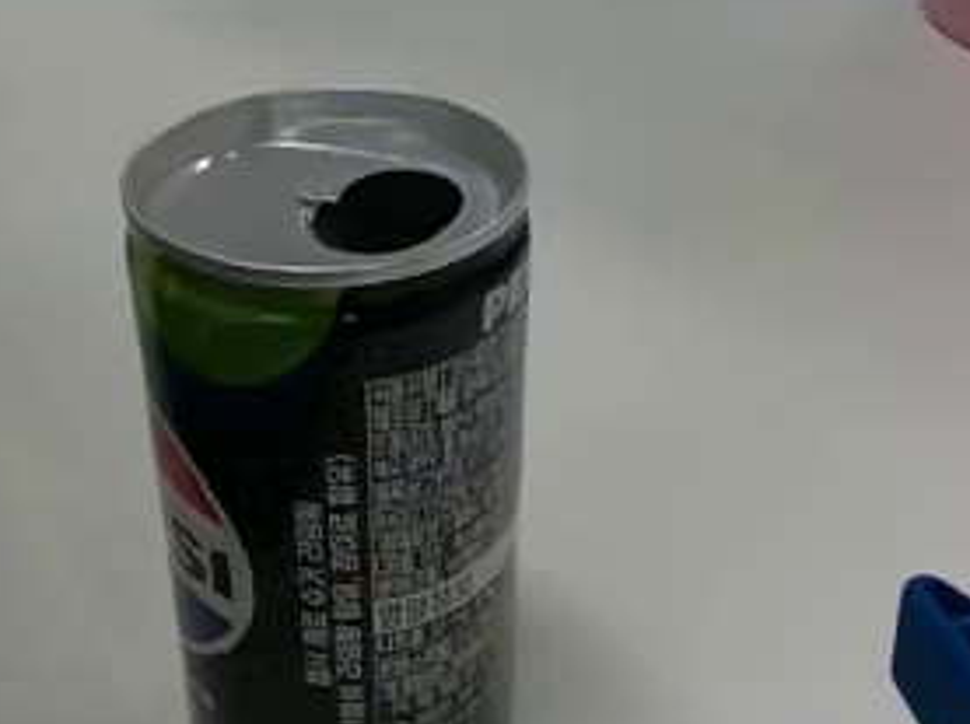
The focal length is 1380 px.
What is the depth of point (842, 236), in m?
0.366
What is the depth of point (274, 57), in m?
0.480
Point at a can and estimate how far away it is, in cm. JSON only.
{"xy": [330, 473], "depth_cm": 16.8}
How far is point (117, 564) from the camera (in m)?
0.262
